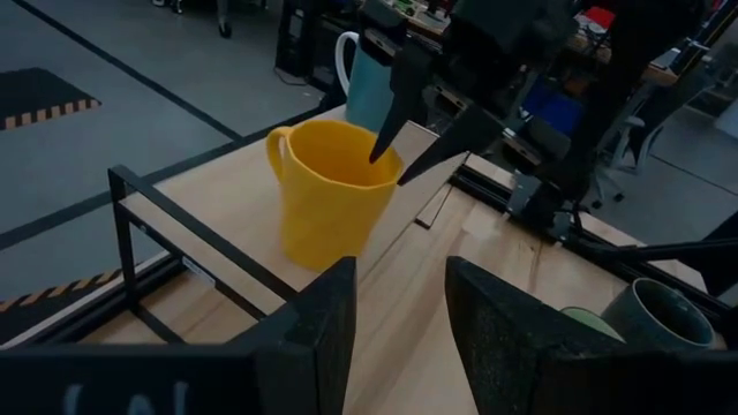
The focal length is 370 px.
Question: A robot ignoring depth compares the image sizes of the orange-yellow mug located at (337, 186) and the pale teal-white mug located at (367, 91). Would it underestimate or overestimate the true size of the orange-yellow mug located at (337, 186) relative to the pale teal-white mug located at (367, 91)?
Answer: overestimate

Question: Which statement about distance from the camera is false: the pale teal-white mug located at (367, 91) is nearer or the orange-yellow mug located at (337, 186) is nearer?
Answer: the pale teal-white mug is nearer

